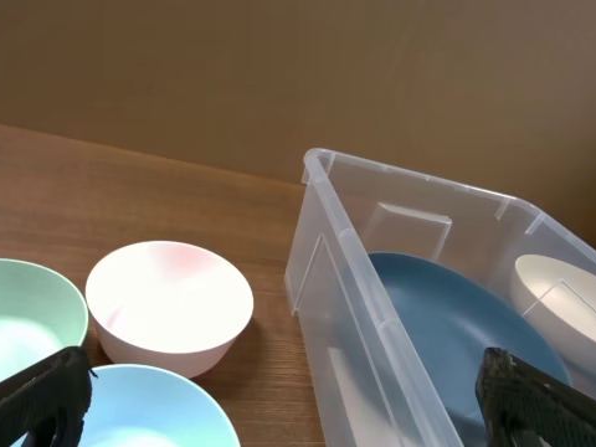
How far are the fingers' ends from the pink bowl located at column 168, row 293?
About 27.0 centimeters.
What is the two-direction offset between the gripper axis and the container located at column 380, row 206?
Right by 9.7 centimeters / down by 9.6 centimeters.
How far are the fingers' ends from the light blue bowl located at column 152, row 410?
About 18.2 centimeters.
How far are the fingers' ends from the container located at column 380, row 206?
About 34.3 centimeters.
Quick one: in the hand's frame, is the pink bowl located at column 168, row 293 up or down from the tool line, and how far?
Down by 13.2 centimeters.
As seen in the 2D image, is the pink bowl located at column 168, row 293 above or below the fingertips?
Above.
